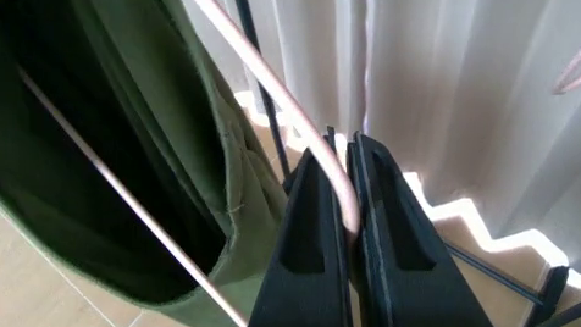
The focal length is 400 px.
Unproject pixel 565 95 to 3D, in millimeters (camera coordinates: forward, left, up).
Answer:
(639, -462, 114)

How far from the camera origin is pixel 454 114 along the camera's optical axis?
0.81m

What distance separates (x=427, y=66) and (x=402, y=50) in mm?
68

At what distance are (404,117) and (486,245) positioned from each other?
0.41m

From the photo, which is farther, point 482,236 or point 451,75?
point 482,236

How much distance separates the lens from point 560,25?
53.9 cm

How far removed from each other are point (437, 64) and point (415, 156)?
1.092ft

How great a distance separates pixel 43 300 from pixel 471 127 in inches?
49.63

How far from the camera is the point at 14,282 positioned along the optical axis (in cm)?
125.3

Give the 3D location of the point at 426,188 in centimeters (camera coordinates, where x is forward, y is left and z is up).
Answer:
(108.1, -37.7, -7.0)

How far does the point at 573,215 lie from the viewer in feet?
2.83

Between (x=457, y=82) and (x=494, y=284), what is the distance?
1.703ft

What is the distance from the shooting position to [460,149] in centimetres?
87.8

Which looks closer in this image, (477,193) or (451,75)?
(451,75)

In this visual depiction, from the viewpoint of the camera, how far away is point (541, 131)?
728 mm

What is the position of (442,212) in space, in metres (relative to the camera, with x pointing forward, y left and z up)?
(1.049, -0.410, -0.134)

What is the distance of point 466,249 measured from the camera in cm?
98.5

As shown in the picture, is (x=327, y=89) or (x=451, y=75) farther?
(x=327, y=89)

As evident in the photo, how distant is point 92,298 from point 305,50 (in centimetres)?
93.0

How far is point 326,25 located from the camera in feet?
2.56

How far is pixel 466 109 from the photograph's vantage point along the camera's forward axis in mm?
771
